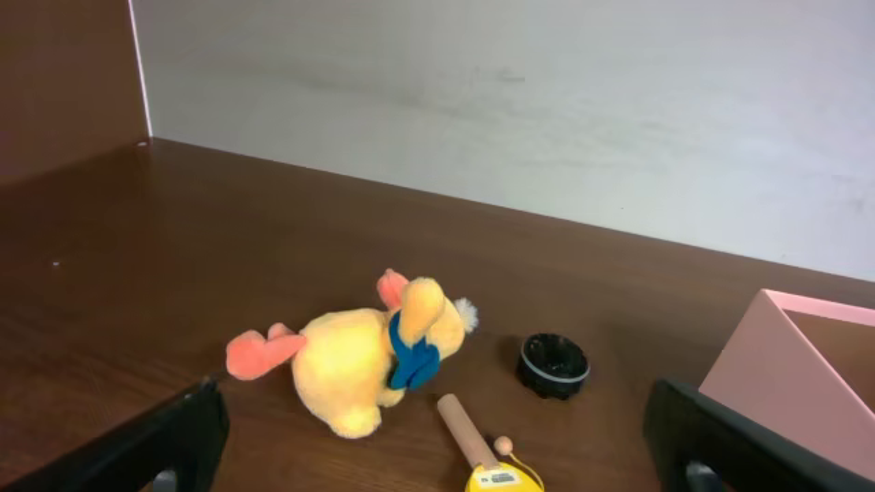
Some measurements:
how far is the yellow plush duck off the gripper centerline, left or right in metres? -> That's 0.042 m to the left.
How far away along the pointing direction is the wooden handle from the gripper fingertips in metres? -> About 0.116 m, forward only.
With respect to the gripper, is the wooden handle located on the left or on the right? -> Right, no doubt.
